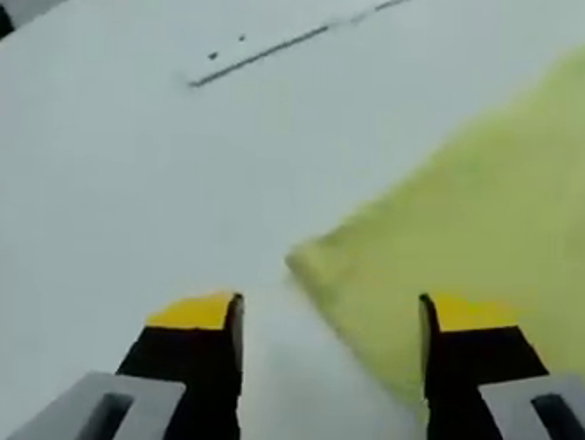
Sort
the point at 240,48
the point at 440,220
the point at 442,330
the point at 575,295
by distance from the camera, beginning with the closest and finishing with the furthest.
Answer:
the point at 442,330 < the point at 575,295 < the point at 440,220 < the point at 240,48

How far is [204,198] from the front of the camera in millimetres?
203

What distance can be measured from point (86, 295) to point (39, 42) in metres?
0.52

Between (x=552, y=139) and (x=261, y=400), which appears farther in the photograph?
(x=552, y=139)

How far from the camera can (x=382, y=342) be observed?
14.0cm

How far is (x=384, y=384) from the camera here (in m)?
0.13

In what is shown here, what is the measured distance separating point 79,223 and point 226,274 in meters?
0.11

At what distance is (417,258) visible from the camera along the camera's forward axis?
0.15 metres

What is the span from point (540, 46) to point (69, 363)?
377mm

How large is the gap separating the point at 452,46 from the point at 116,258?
269 mm

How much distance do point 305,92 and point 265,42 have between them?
0.08 meters

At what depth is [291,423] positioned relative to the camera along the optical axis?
0.431 feet

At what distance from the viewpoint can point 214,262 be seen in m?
0.18

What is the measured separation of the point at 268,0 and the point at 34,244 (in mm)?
319

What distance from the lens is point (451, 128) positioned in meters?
0.19

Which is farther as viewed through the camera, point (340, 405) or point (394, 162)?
point (394, 162)

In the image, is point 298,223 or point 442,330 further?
point 298,223

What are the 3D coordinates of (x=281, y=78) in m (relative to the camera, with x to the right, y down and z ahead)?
(-0.009, -0.100, 0.253)

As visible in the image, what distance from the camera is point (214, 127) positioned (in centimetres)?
23.6

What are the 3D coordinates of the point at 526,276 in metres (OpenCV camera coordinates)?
(0.097, 0.029, 0.136)

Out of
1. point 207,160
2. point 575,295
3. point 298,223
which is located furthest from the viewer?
point 207,160

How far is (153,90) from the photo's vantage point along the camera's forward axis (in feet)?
0.92

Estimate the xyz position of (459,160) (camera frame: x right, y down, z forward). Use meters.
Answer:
(0.086, -0.028, 0.176)
